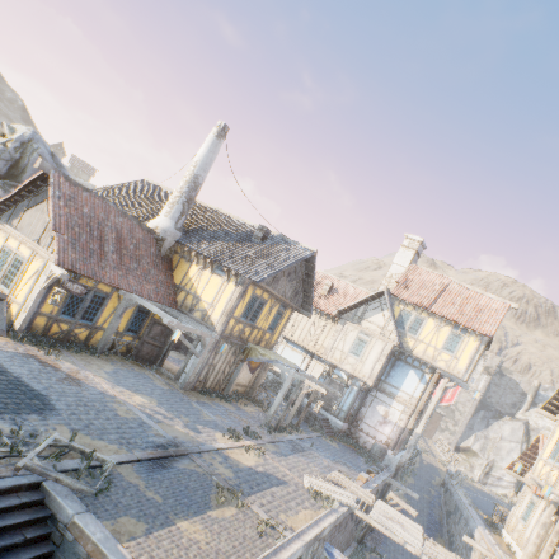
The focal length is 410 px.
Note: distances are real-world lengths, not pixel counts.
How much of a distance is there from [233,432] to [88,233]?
31.4 feet

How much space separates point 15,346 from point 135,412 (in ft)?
14.9

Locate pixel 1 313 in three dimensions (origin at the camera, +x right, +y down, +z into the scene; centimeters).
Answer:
(-962, 124, 1449)

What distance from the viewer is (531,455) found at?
22.0 m

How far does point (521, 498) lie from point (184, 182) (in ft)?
83.8

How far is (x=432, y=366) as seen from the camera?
24974 millimetres

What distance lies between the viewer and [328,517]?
486 inches

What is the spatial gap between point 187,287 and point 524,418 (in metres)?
54.4

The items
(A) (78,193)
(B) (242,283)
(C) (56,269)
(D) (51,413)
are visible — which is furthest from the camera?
(B) (242,283)

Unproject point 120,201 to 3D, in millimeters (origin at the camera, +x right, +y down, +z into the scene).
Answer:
(-9039, -4315, 24186)

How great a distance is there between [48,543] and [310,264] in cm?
1668

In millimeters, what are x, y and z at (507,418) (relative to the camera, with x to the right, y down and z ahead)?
(31975, 19546, 53899)

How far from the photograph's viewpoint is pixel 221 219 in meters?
23.5

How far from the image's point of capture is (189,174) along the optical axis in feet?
68.4

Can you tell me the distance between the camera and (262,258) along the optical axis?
19.9 meters

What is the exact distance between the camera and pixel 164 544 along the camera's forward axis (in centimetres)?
754

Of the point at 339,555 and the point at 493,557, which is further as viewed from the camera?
the point at 493,557

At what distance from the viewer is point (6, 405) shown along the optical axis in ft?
31.8

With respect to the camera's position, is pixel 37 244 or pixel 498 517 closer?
pixel 37 244

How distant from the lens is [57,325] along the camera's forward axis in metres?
15.6

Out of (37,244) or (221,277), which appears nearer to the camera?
(37,244)

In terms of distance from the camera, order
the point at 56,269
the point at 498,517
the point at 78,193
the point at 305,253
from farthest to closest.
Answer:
1. the point at 498,517
2. the point at 305,253
3. the point at 78,193
4. the point at 56,269

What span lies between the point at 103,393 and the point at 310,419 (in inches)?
569
